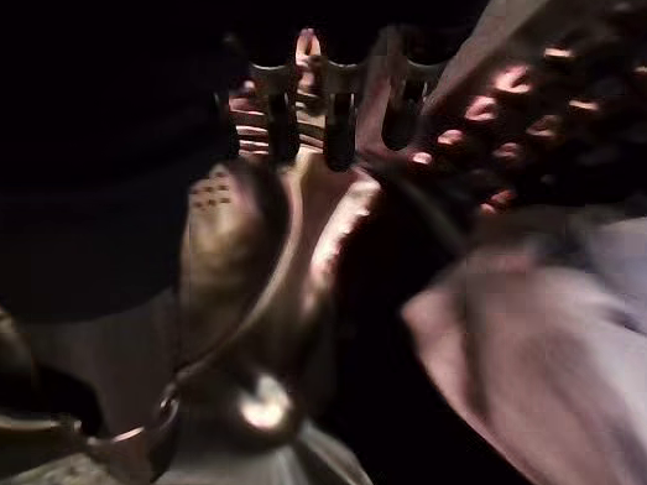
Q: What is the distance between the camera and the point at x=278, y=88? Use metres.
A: 0.130
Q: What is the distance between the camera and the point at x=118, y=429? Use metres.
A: 0.111
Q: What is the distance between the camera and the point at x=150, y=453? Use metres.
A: 0.125
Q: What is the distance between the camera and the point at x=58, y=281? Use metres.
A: 0.077
